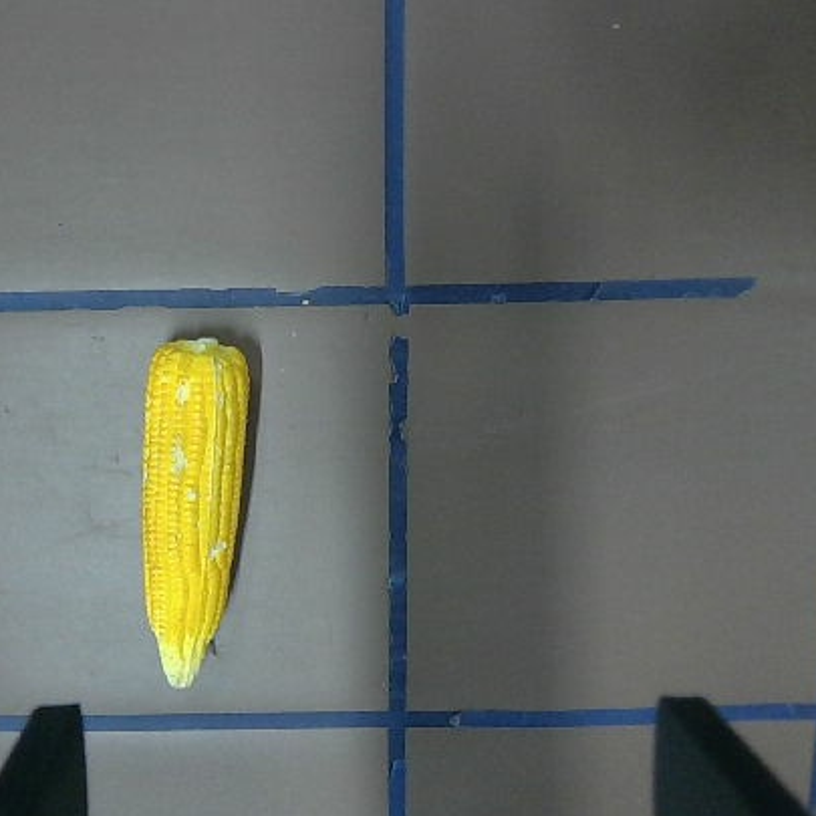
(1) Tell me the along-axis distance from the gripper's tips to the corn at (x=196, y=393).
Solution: approx. 11.7 in
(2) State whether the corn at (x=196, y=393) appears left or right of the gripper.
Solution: left
